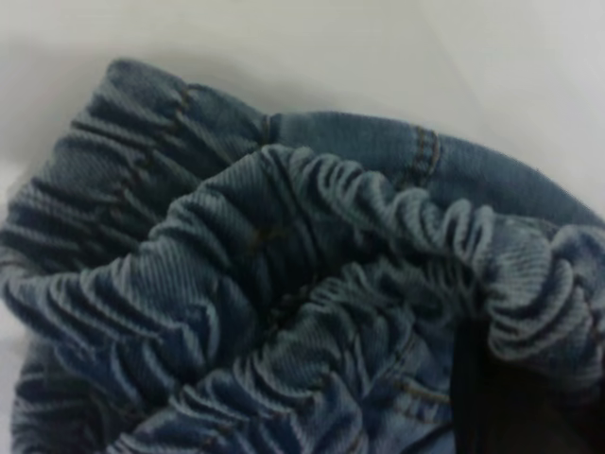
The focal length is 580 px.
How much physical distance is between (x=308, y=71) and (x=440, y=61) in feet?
0.196

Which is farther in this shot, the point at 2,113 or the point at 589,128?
the point at 589,128

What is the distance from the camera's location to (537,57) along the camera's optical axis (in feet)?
0.845

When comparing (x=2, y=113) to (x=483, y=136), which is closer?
(x=2, y=113)

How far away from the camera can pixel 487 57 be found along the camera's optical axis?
0.809ft

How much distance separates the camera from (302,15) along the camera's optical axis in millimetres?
209

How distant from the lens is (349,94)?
222mm

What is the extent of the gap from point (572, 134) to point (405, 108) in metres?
0.091

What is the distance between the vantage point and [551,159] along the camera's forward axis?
0.867ft

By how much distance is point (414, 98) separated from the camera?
0.234 metres

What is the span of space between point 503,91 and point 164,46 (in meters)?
0.144

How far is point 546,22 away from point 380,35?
84 millimetres

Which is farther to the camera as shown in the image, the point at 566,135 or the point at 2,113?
the point at 566,135

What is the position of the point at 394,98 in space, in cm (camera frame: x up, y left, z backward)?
(5.4, -3.4, -23.0)

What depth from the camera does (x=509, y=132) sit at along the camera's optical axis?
0.834ft

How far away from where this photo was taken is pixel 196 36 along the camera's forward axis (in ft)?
0.640

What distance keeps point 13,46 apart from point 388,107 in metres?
0.131

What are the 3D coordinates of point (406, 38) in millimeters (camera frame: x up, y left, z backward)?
(77, -39, -230)

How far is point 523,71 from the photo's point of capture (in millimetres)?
255

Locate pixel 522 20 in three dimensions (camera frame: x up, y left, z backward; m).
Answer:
(0.092, -0.091, -0.251)

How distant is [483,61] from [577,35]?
0.178 ft
